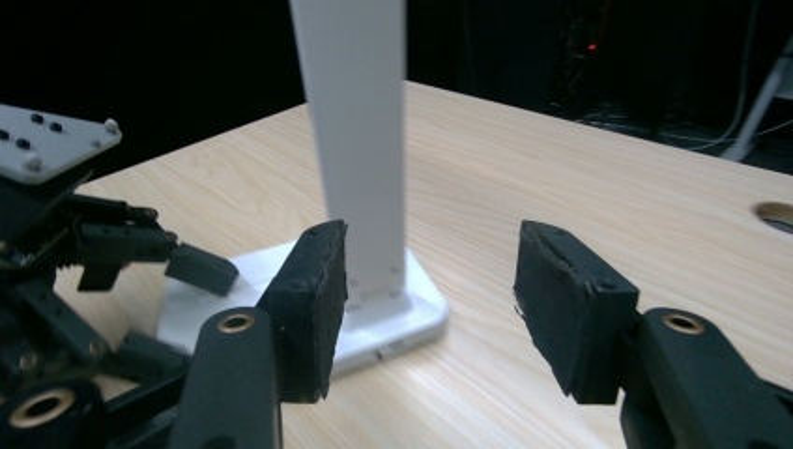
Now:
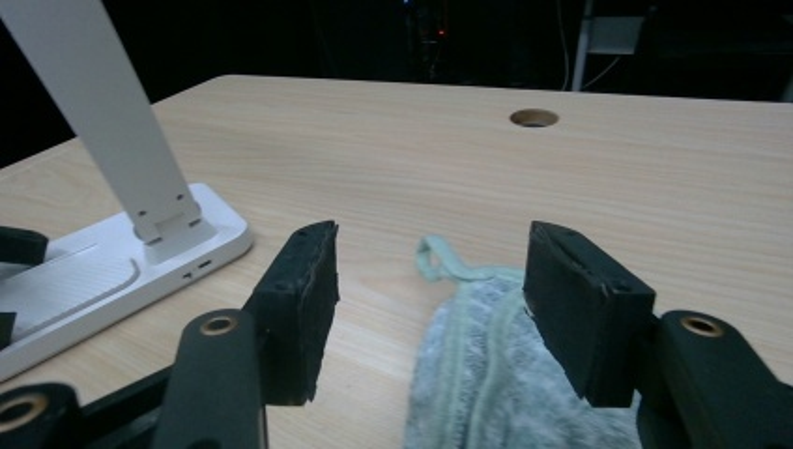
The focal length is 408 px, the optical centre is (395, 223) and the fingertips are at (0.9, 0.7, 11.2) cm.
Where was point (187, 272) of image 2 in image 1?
[377, 348]
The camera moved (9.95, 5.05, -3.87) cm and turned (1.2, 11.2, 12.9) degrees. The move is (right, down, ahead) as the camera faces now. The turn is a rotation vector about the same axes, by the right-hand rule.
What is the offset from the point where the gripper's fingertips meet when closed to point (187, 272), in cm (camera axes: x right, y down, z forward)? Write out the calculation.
In image 1: (377, 348)
Lens distortion: small
Without the rotation = (377, 348) rotated by (-1.2, -11.2, -12.9) degrees = (326, 370)
Parallax in x = 326 − 187 = 139 px
Pixels from centre = 326 − 395 = -69 px
Depth = (focal length × move right − pixels from centre × move ahead) / parallax = (408 × 9.95 − (-69) × (-3.87)) / 139 = (4059.6 − 267.03) / 139 = 3792.57 / 139 = 27.3 cm
Right of the camera = (x − centre x) × depth / focal length = (187 − 395) × 27.3 / 408 = -13.9 cm
Down from the camera = (y − centre y) × depth / focal length = (272 − 223) × 27.3 / 408 = 3.3 cm
From the fingertips = (right, down, depth) − fingertips = (-13.9, 3.3, 27.3) − (0.9, 0.7, 11.2) = (-14.8, 2.6, 16.1) cm
Between the fingers? no
